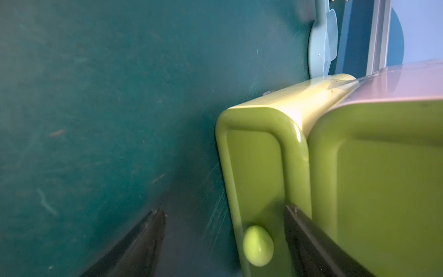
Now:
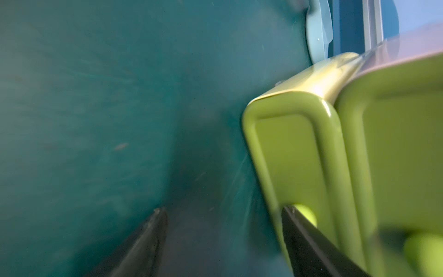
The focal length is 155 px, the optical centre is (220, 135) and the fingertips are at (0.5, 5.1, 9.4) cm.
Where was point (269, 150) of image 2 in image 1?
[237, 164]
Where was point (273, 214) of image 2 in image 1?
[236, 229]
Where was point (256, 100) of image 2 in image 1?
[231, 109]
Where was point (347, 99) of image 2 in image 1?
[323, 129]
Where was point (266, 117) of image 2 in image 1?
[238, 129]
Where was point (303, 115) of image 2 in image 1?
[273, 136]
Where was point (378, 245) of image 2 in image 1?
out of view
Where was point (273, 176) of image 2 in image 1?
[239, 192]
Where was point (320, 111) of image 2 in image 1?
[289, 135]
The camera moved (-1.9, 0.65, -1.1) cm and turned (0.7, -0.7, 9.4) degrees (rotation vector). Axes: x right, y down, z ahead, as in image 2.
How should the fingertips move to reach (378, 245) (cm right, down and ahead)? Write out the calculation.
Match in image 1: out of view, so can't triangulate
Estimated depth: about 11.2 cm
Right of the camera: about 11.5 cm
Down from the camera: about 7.5 cm
From the fingertips = (right, down, depth) - fingertips = (11.5, 7.5, 11.2) - (0.5, 5.1, 9.4) = (11.0, 2.4, 1.8) cm
Is that point where the fingertips would close? no
